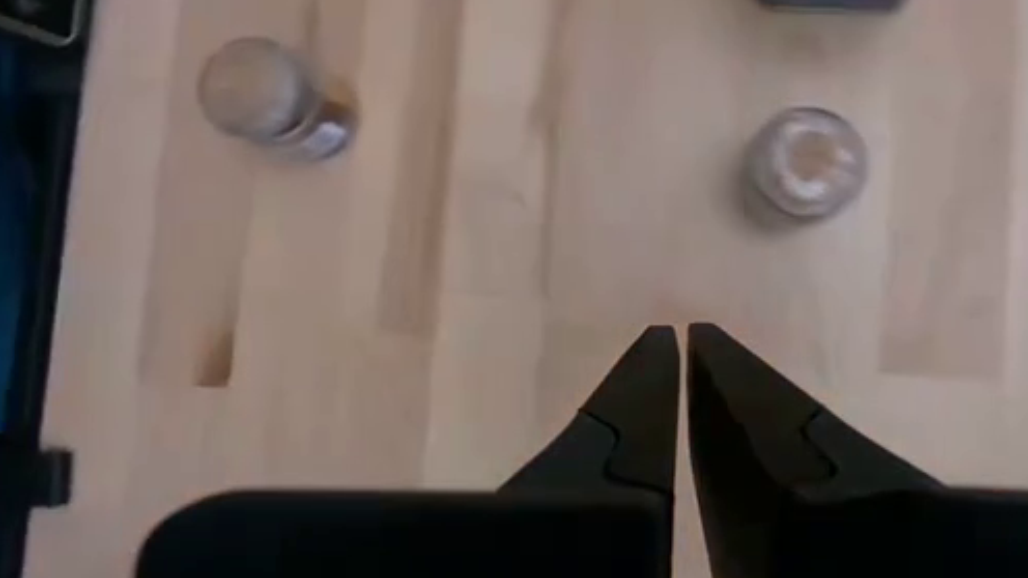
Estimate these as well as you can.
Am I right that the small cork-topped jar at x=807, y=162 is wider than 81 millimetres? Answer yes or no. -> no
